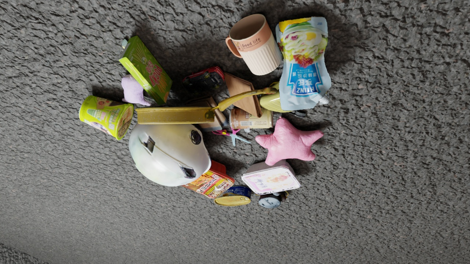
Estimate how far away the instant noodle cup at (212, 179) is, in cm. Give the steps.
Opposite edges: (196, 192), (225, 166)
Actual size across the view ~ 13.7 cm
Size in pixels = sqrt((225 - 196)**2 + (192 - 166)**2) = 39 px
Focal length ~ 340 px
Distance = focal length * actual size / size in pixels = 340 * 13.7 / 39 = 119.4 cm
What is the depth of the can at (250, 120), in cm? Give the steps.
Opposite edges: (229, 118), (272, 117)
Actual size across the view ~ 12.0 cm
Size in pixels = sqrt((272 - 229)**2 + (118 - 117)**2) = 43 px
Distance = focal length * actual size / size in pixels = 340 * 12.0 / 43 = 94.9 cm
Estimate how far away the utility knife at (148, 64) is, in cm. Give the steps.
Opposite edges: (121, 42), (166, 99)
Actual size across the view ~ 18.8 cm
Size in pixels = sqrt((166 - 121)**2 + (99 - 42)**2) = 73 px
Distance = focal length * actual size / size in pixels = 340 * 18.8 / 73 = 87.6 cm
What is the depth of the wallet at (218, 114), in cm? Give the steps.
Opposite edges: (197, 98), (218, 130)
Actual size across the view ~ 10.9 cm
Size in pixels = sqrt((218 - 197)**2 + (130 - 98)**2) = 38 px
Distance = focal length * actual size / size in pixels = 340 * 10.9 / 38 = 97.5 cm
